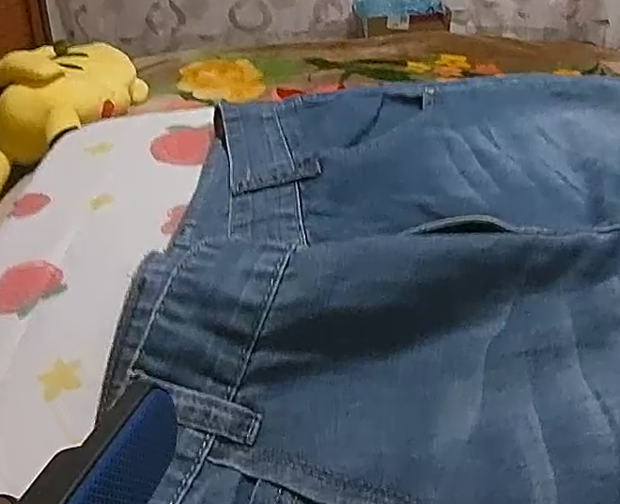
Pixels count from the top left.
The depth of the bed located at (53, 255) is 0.338m.
A string stretched from the bed located at (53, 255) to point (28, 357) would measure 0.086m.
The camera sees the jeans located at (523, 331) at a depth of 0.229m.
The estimated depth of point (259, 86) from the camera is 1.225m.
